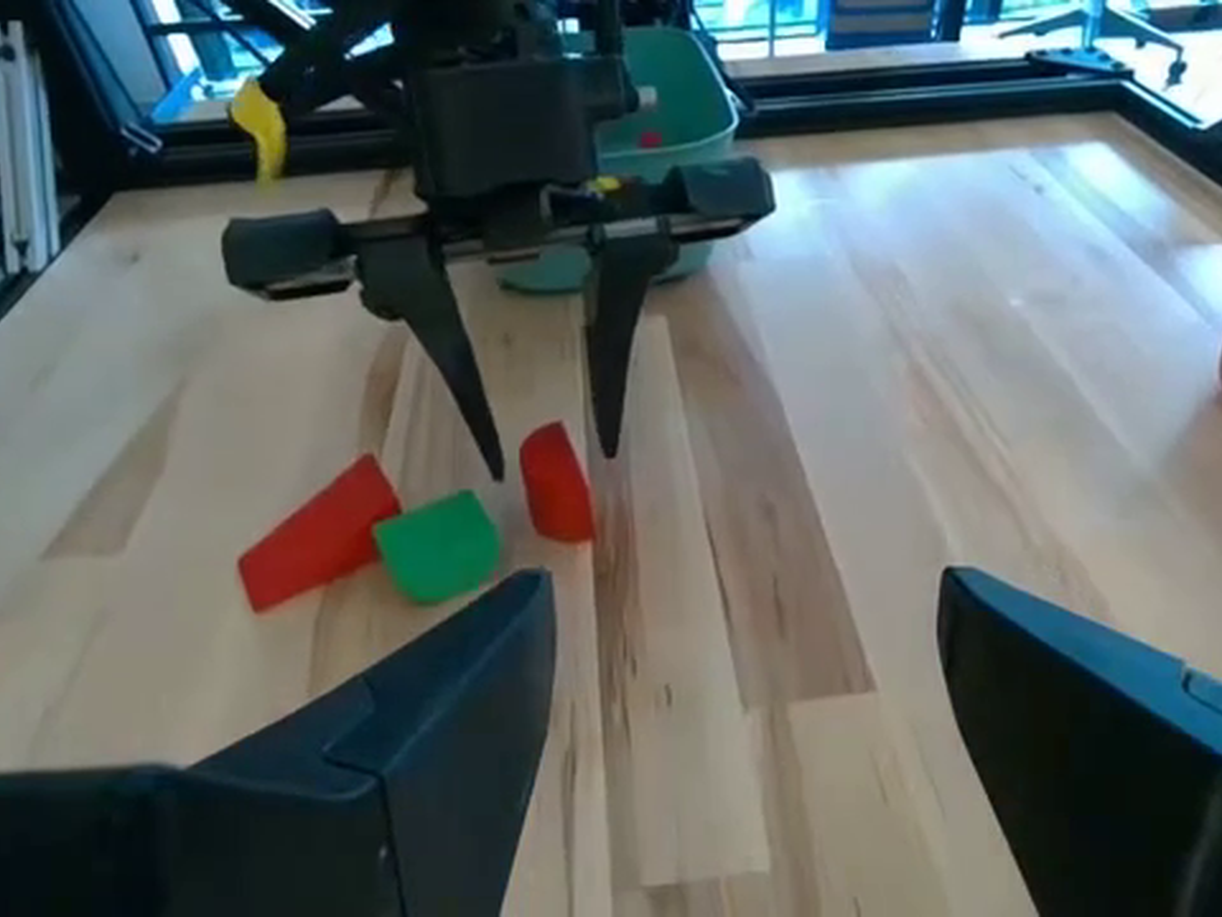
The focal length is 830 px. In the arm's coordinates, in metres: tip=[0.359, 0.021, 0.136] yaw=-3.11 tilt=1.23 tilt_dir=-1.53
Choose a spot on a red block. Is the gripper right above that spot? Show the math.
Red block: at (319, 546)
Spot straight below the gripper: below the image
Offset right in the image ≈ -0.148 m
Offset up in the image ≈ 0.139 m
Image right, in the arm's axes = (cos(yaw), sin(yaw)) = (cos(-3.11), sin(-3.11)) = (-1.000, -0.032)
Image up, in the arm's axes = (-sin(yaw), cos(yaw)) = (0.032, -1.000)
Move = offset right × image right + offset up × image up = -0.148 × (-1.000, -0.032) + 0.139 × (0.032, -1.000) = (0.152, -0.134) m
New position = tip + move = (0.359, 0.021) + (0.152, -0.134) = (0.511, -0.113) m
Length of the move = √(0.152² + (-0.134)²) = 0.203 m
Lined up (within 0.02 m)? 0.203 ≥ 0.02, so no
